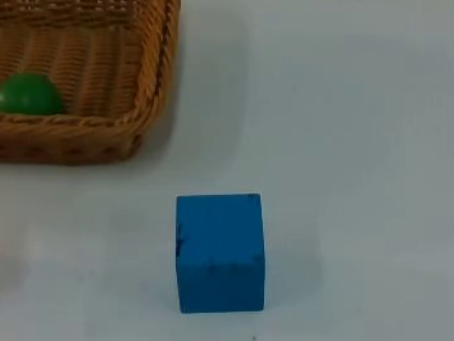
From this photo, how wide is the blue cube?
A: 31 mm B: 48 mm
B

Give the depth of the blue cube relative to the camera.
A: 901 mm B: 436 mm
B

